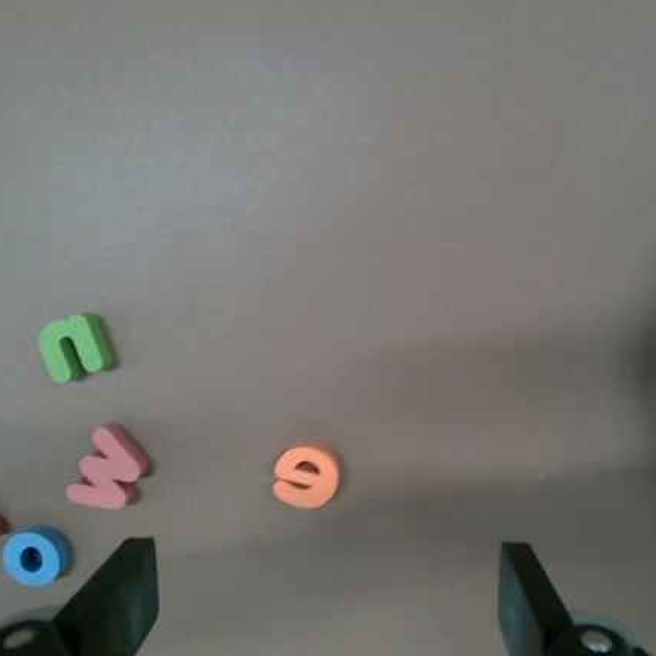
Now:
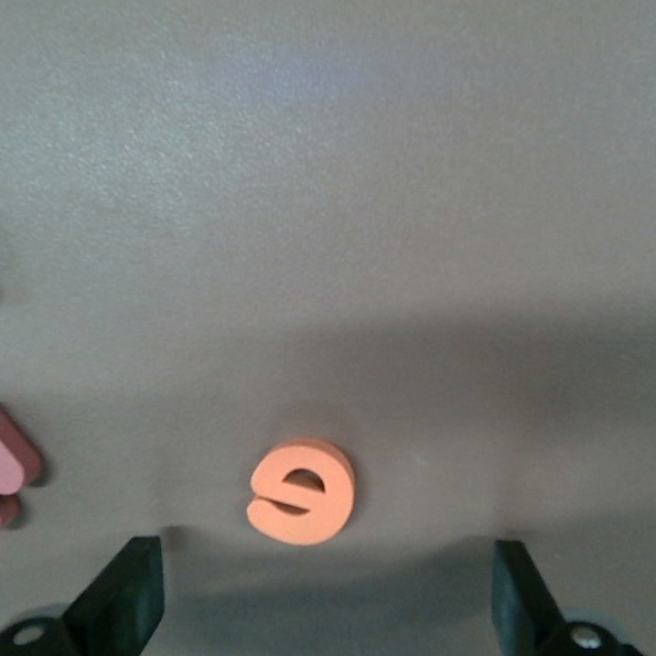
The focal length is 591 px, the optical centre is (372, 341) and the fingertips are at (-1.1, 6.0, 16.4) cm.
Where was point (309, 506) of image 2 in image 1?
[311, 484]
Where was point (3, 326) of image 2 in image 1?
[124, 380]
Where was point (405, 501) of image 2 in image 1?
[371, 479]
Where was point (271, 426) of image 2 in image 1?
[287, 435]
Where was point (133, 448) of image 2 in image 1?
[203, 451]
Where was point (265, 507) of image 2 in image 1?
[284, 485]
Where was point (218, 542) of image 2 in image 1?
[256, 509]
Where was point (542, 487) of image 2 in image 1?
[455, 469]
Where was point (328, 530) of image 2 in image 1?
[323, 498]
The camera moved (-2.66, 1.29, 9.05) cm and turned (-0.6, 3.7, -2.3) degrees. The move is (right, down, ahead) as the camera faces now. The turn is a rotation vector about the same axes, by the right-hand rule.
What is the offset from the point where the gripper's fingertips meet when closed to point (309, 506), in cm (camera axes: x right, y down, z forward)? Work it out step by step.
In image 1: (311, 484)
Lens distortion: small
Without the rotation = (311, 484) rotated by (0.6, -3.7, 2.3) degrees = (267, 475)
Shift in x = 267 − 309 = -42 px
Pixels from centre = 267 − 372 = -105 px
Depth = (focal length × move right − pixels from centre × move ahead) ÷ shift = (591 × (-2.66) − (-105) × 9.05) ÷ (-42) = (-1572.06 − (-950.25)) ÷ (-42) = -621.81 ÷ (-42) = 14.8 cm
Right of the camera = (x − centre x) × depth ÷ focal length = (309 − 372) × 14.8 ÷ 591 = -1.6 cm
Down from the camera = (y − centre y) × depth ÷ focal length = (506 − 341) × 14.8 ÷ 591 = 4.1 cm
Offset = (right, down, depth) − fingertips = (-1.6, 4.1, 14.8) − (-1.1, 6.0, 16.4) = (-0.5, -1.9, -1.6) cm
Between the fingers? no
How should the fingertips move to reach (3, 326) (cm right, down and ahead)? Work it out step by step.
In image 1: (124, 380)
Lens distortion: small
Without the rotation = (124, 380) rotated by (0.6, -3.7, 2.3) degrees = (77, 364)
Shift in x = 77 − 3 = 74 px
Pixels from centre = 77 − 372 = -295 px
Depth = (focal length × move right − pixels from centre × move ahead) ÷ shift = (591 × (-2.66) − (-295) × 9.05) ÷ 74 = (-1572.06 − (-2669.75)) ÷ 74 = 1097.69 ÷ 74 = 14.8 cm
Right of the camera = (x − centre x) × depth ÷ focal length = (3 − 372) × 14.8 ÷ 591 = -9.2 cm
Down from the camera = (y − centre y) × depth ÷ focal length = (326 − 341) × 14.8 ÷ 591 = -0.4 cm
Offset = (right, down, depth) − fingertips = (-9.2, -0.4, 14.8) − (-1.1, 6.0, 16.4) = (-8.1, -6.4, -1.6) cm
Between the fingers? no
